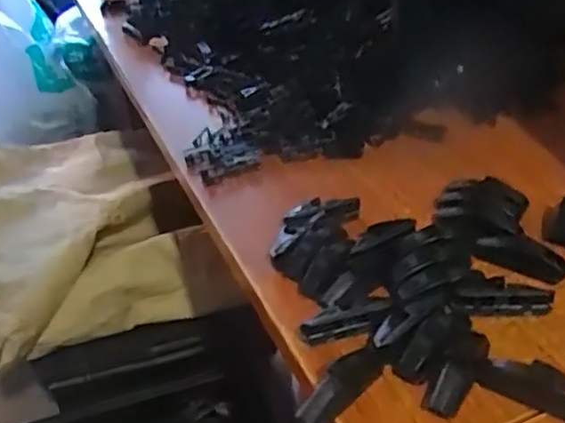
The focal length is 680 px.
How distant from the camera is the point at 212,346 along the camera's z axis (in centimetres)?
95.8

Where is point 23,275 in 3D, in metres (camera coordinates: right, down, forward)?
(-0.345, 0.085, 0.908)

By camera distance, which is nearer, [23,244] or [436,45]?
[436,45]

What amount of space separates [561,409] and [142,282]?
628mm

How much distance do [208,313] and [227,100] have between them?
1.011ft

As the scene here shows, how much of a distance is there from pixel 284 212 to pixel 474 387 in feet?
0.78

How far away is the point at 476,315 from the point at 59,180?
30.43 inches

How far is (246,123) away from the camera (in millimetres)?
750

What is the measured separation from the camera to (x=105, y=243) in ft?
3.36

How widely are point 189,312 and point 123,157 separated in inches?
12.57

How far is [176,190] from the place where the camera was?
1.05 metres

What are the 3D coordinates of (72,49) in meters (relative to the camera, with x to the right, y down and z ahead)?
(-0.440, -0.341, 1.419)

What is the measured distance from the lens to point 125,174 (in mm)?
1104

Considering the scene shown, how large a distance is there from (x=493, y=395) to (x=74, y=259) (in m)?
0.62

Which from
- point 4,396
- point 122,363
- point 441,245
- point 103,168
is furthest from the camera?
point 4,396

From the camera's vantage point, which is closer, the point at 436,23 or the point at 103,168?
the point at 436,23

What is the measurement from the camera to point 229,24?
0.95 m

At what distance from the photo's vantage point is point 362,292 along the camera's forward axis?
523 mm

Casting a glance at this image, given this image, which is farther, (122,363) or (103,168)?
(103,168)

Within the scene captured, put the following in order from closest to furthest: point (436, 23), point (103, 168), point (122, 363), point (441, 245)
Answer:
point (441, 245) < point (436, 23) < point (122, 363) < point (103, 168)

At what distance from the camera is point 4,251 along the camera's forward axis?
3.132ft

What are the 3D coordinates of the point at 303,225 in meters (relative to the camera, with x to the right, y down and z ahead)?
(0.019, 0.012, 0.596)

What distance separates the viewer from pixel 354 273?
0.54 m
